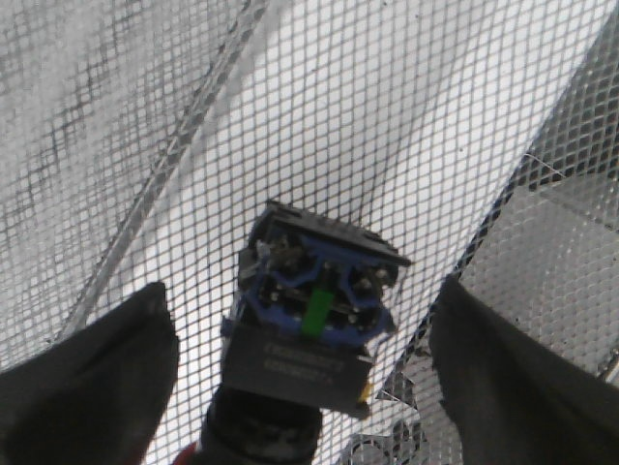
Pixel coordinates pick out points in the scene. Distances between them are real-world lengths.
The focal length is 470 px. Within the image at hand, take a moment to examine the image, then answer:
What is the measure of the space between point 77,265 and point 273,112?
110mm

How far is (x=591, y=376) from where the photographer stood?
73 mm

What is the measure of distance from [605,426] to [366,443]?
0.19 m

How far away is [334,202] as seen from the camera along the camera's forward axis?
0.21m

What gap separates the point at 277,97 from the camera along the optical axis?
20.7 cm

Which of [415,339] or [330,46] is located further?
[415,339]

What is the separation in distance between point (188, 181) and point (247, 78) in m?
0.05

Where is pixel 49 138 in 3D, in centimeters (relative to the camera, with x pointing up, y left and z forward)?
(3.0, 10.8, 19.9)

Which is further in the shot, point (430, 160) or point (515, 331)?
point (430, 160)

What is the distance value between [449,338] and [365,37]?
0.474 feet

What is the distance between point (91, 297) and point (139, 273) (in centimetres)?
2.4

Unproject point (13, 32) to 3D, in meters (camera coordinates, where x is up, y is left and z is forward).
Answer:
(0.072, 0.119, 0.192)

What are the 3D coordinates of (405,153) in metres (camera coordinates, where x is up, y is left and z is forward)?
(0.026, -0.043, 0.213)

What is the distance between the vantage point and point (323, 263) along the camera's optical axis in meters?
0.10

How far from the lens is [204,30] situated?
0.20m

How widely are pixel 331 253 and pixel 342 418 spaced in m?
0.16

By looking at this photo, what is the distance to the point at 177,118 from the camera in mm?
206

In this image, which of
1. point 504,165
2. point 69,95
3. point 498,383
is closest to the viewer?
point 498,383

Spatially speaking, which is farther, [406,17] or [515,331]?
[406,17]

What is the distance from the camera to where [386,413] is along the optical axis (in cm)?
23.1

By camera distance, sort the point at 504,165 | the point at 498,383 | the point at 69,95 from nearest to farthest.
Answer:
the point at 498,383 → the point at 69,95 → the point at 504,165

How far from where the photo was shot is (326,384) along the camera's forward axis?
10.5 cm

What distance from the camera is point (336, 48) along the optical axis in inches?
8.10
